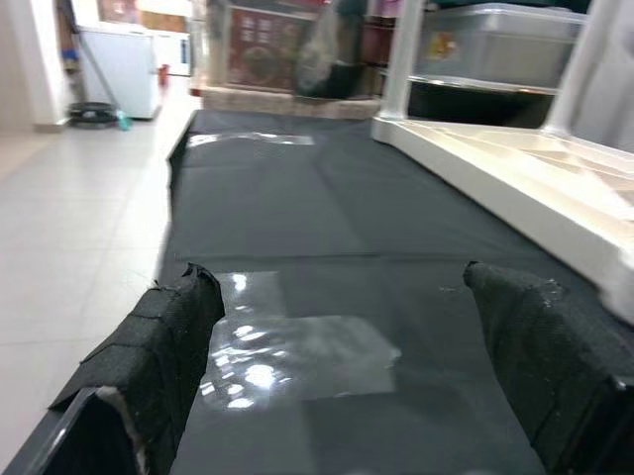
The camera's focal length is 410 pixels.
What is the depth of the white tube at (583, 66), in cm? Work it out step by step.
Actual span ~ 4.0 cm
Edge pixels: (569, 61), (593, 70)
Span in pixels = sqrt((593 - 569)**2 + (70 - 61)**2) = 26 px
Distance = focal length * actual span / span in pixels = 410 * 4.0 / 26 = 63.1 cm
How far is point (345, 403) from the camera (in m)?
0.183
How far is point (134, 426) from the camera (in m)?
0.063
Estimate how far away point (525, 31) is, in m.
0.804
